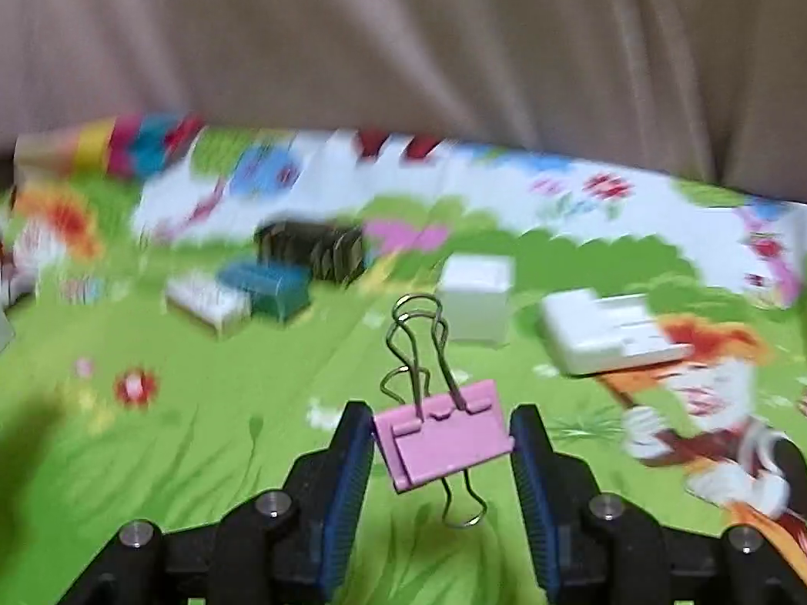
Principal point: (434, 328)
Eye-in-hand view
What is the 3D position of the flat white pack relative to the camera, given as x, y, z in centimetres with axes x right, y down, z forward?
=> (9.8, 2.2, 25.8)
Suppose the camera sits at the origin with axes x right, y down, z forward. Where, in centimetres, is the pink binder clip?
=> (0.0, 3.5, 11.0)
